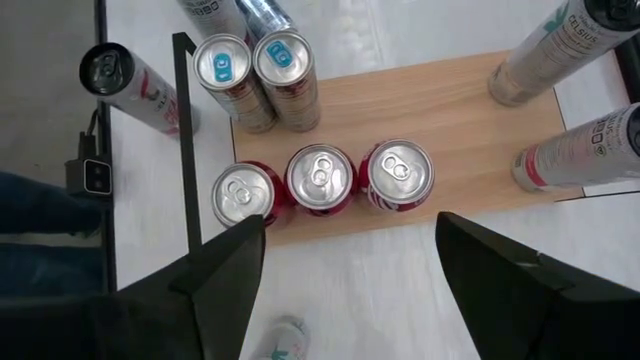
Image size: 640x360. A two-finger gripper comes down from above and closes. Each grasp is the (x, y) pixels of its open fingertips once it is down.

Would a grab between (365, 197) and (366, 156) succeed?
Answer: No

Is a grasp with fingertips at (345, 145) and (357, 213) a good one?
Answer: Yes

